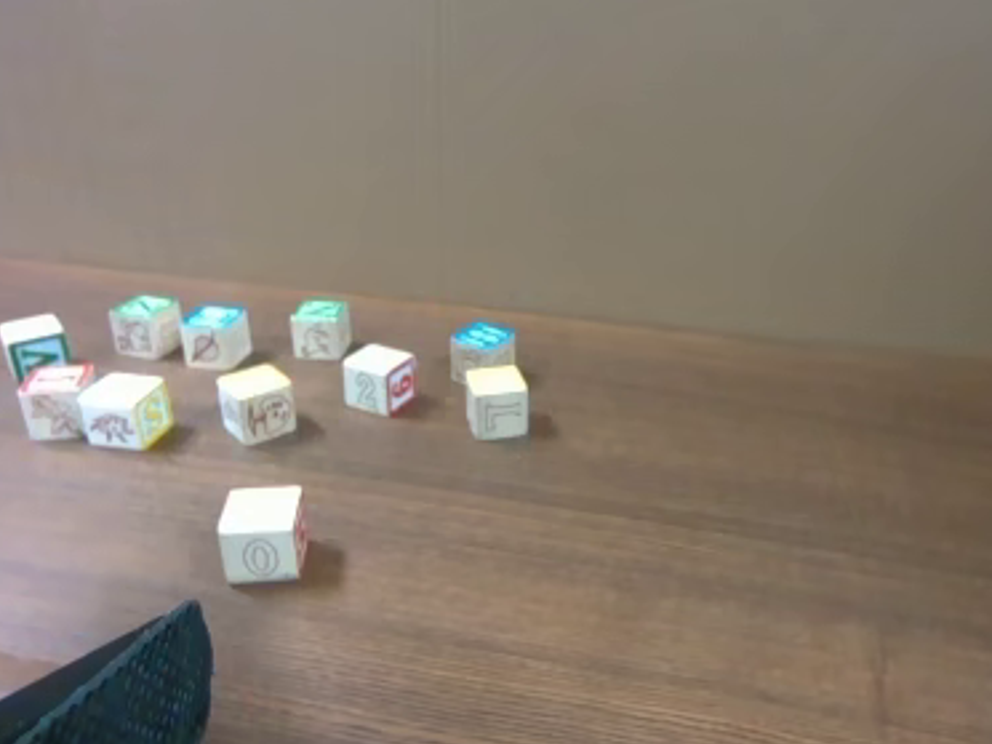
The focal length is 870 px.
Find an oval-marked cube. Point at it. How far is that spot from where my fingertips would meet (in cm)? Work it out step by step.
Where the fingertips would meet: at (627, 659), depth ~ 9.5 cm
Oval-marked cube: at (124, 412), depth ~ 44.6 cm
Forward = object depth - fingertip depth = 44.6 - 9.5 = 35.1 cm
Right of the fingertips ~ -26.2 cm
Down from the fingertips ~ 0.2 cm
Distance = sqrt(forward**2 + right**2 + down**2) = sqrt(35.1**2 + (-26.2)**2 + 0.2**2) = 43.8 cm
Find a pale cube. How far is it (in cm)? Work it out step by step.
Pixel: (260, 529)
Edges: (261, 490), (266, 581)
Size in the image = sqrt((266 - 261)**2 + (581 - 490)**2) = 91 px
Physical size ~ 3.8 cm
Distance = focal length * physical size / size in the image = 870 * 3.8 / 91 = 36.3 cm
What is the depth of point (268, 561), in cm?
36.4
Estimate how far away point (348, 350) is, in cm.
57.9
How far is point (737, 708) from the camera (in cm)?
32.4
